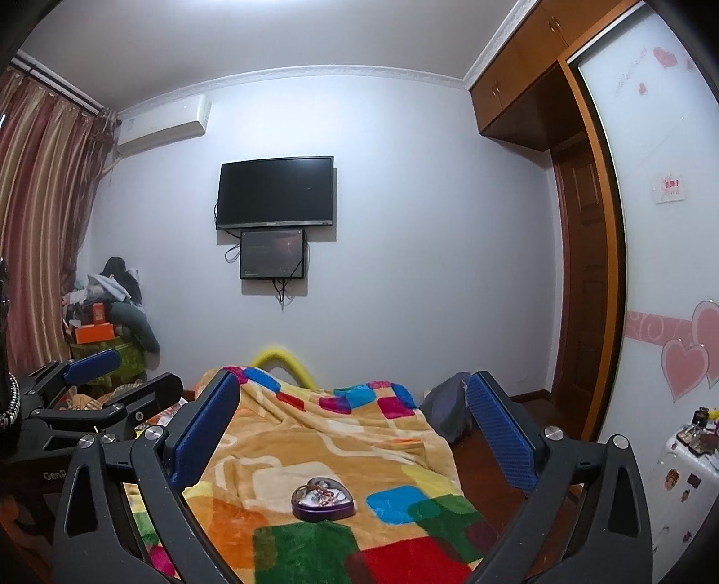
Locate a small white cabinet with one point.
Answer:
(683, 471)

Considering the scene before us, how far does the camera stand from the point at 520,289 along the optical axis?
5.553 ft

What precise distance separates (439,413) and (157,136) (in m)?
2.667

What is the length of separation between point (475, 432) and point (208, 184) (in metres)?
2.345

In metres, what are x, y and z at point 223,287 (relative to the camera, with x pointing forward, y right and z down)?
(1.599, -0.788, -0.060)

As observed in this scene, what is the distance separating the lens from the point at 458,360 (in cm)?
170.1

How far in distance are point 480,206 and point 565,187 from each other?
77.5cm

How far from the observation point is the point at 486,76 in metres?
1.283

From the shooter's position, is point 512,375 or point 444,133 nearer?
point 444,133

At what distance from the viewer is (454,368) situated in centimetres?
170.2

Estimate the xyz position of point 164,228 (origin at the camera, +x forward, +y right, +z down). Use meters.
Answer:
(1.548, -1.269, -0.465)

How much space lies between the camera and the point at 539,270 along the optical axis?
169.3 centimetres

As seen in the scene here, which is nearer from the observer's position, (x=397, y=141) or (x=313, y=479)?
(x=313, y=479)

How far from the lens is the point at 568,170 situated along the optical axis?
1.402 m

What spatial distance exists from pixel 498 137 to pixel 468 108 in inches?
12.58

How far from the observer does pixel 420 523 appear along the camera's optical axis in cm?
31.8

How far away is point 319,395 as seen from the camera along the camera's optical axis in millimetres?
1003

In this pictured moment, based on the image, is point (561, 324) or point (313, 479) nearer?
point (313, 479)
